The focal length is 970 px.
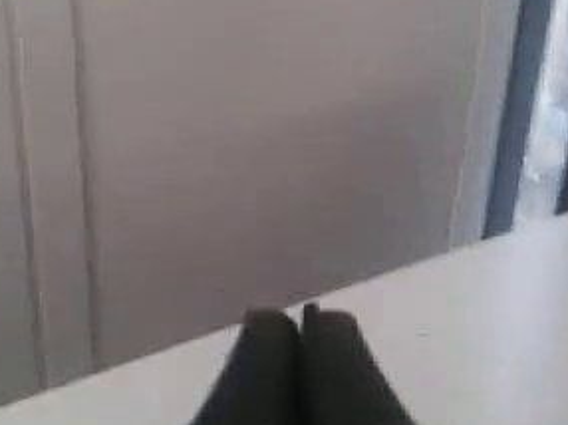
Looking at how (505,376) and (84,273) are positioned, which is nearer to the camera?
(505,376)

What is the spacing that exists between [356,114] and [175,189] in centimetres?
21.3

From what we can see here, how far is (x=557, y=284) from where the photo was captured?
75.7cm

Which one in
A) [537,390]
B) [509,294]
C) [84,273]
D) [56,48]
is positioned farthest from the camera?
[84,273]

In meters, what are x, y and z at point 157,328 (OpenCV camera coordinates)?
(-0.133, 0.121, 1.046)

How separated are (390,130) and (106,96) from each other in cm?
33.6

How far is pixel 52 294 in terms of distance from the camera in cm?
95.7

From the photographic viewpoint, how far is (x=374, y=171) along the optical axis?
108.8 cm

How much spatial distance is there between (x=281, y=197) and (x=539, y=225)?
303mm

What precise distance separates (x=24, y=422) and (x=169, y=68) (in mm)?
373

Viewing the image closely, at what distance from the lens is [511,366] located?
67.6 cm

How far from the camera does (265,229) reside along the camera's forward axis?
3.447ft

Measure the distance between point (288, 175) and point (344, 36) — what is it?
0.158m

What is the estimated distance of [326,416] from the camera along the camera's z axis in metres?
0.094

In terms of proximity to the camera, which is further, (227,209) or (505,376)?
(227,209)

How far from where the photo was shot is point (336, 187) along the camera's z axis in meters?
1.072

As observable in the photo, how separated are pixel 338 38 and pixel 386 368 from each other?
0.415 m

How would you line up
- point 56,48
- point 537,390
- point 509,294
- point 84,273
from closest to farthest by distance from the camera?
point 537,390
point 509,294
point 56,48
point 84,273

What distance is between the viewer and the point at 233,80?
943 millimetres

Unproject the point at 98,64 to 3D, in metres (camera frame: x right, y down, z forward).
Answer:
(-0.166, -0.132, 0.867)

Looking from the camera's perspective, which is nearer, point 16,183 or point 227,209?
point 16,183

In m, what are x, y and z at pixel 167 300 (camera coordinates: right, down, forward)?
(-0.121, 0.091, 1.033)

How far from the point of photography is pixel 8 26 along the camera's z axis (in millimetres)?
811
